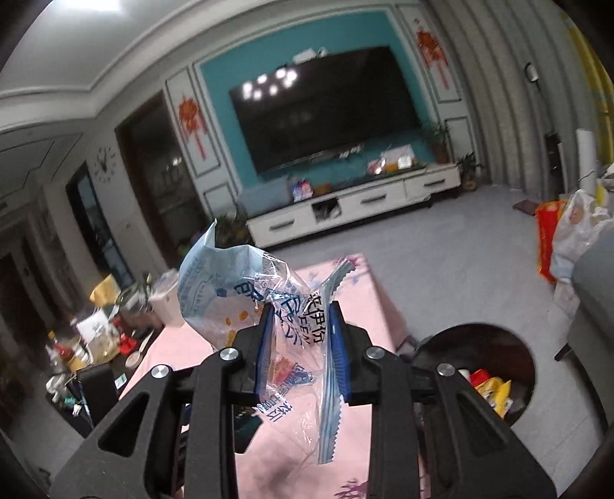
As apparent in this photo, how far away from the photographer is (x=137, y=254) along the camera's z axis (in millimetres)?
2745

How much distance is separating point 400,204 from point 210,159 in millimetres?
1909

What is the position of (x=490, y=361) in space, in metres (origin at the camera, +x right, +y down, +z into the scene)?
(0.347, 0.207, 0.301)

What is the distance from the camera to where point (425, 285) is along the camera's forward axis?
3.538 feet

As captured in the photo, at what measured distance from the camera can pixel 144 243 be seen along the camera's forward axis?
2668mm

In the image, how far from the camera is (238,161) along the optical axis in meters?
2.18

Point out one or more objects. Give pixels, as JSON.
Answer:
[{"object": "clear printed bag", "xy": [246, 292]}]

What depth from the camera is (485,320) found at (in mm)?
719

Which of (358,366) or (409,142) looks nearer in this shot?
(358,366)

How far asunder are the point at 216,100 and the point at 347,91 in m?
1.29

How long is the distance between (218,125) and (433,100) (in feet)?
7.19

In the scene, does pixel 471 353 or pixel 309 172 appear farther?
pixel 309 172

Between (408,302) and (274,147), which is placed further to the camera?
(274,147)

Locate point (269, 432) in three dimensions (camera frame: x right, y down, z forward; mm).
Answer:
(-53, 282, 283)

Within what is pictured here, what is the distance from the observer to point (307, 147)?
2058 millimetres

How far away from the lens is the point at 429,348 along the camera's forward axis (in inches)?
13.43

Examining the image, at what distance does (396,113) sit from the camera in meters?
1.84

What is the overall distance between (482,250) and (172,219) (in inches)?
134.33
